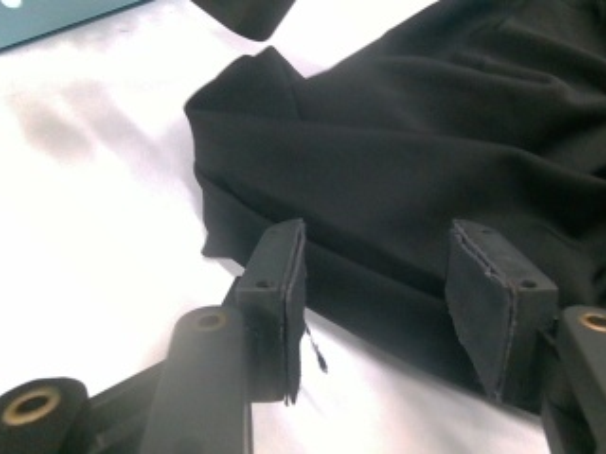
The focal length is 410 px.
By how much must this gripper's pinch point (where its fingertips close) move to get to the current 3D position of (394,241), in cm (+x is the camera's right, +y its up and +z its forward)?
(0.9, 0.2, 1.3)

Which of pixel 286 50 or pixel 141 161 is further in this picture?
pixel 286 50

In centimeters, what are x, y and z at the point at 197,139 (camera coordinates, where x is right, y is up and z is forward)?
(-4.3, 3.6, 17.5)

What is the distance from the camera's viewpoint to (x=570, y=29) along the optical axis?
0.613 ft

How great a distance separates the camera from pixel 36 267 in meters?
0.16

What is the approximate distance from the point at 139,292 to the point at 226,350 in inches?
3.66

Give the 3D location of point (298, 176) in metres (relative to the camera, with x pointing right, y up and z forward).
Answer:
(-0.001, 0.018, 0.150)

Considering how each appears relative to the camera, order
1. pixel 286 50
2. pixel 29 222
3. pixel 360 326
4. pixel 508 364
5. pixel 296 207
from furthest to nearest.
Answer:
pixel 286 50
pixel 29 222
pixel 296 207
pixel 360 326
pixel 508 364

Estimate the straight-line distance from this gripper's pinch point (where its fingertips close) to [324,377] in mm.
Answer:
41

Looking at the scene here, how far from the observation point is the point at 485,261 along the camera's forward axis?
7.7 centimetres

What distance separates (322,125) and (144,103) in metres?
0.09

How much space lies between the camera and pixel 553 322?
2.61 inches

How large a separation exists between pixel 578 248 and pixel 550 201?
0.02 m

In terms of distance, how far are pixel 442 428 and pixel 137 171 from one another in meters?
0.15

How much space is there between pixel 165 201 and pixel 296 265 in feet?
0.34

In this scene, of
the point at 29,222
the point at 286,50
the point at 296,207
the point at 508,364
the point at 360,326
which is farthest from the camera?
the point at 286,50

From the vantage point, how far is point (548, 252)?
106 millimetres

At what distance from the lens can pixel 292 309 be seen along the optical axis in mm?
74

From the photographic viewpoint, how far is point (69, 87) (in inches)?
8.59

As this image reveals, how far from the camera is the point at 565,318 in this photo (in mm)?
63

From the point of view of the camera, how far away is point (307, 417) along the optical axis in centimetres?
11.6

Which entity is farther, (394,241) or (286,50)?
(286,50)

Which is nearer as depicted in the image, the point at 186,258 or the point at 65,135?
the point at 186,258

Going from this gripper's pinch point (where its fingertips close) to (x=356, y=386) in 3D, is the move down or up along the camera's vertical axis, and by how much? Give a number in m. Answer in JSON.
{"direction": "down", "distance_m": 0.040}

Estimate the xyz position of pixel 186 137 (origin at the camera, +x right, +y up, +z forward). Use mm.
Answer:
(-51, 40, 187)

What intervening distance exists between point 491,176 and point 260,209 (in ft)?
0.26

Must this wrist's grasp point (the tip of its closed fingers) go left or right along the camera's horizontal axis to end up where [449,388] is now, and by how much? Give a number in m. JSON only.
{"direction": "right", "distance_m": 0.023}
